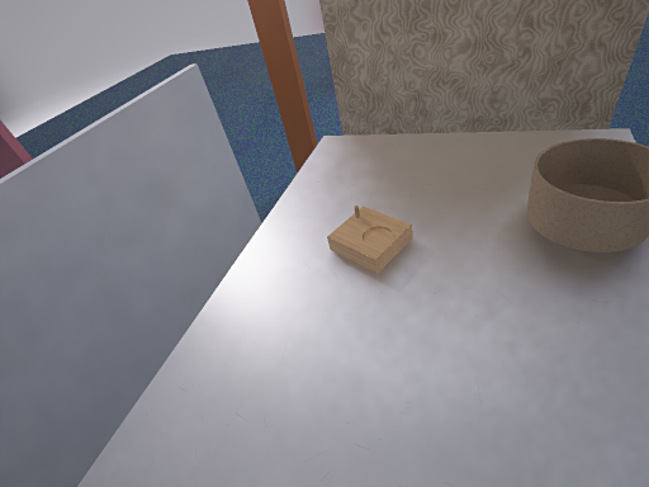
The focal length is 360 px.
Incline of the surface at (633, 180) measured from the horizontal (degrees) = 87
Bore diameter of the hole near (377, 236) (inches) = 1.7
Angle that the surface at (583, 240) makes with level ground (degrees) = 86
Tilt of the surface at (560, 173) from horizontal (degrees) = 87
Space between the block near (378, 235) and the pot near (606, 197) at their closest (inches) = 6.6
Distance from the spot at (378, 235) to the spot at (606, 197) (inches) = 13.1
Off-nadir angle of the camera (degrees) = 49
